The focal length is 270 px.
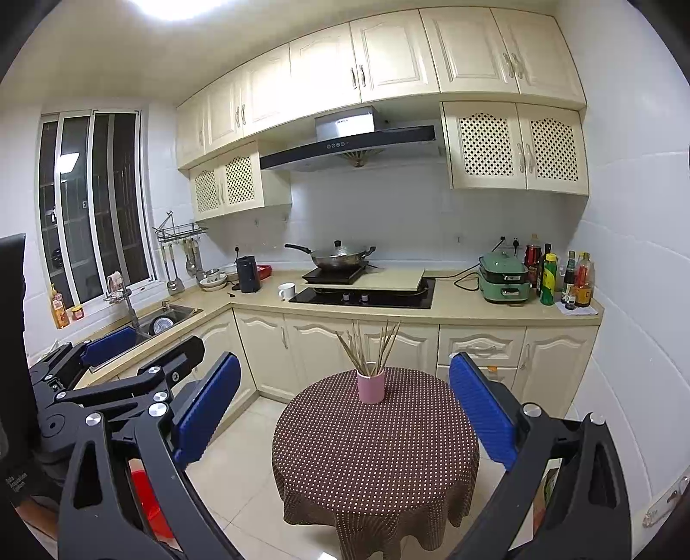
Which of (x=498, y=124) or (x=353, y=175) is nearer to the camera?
(x=498, y=124)

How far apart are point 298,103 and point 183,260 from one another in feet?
4.51

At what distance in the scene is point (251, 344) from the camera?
1.57 m

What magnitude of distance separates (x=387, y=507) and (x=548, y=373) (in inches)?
40.23

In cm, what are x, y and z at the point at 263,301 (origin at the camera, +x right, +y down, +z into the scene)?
(-47.0, 11.9, 149.0)

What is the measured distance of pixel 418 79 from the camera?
88.8cm

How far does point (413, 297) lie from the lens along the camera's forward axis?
127.8 centimetres

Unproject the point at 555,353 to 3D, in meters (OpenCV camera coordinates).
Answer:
(0.952, 0.329, 0.890)

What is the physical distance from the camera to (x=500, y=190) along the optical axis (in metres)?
1.26

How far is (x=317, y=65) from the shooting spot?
1016mm

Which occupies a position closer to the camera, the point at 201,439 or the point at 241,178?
the point at 201,439

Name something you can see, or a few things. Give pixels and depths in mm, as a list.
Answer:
- round table (375, 448): 570 mm

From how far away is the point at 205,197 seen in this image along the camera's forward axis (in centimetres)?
169.7

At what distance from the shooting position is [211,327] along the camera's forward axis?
1.37 meters

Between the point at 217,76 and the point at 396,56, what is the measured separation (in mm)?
1194

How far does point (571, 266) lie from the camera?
0.90 metres

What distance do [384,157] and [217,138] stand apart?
1.07 m
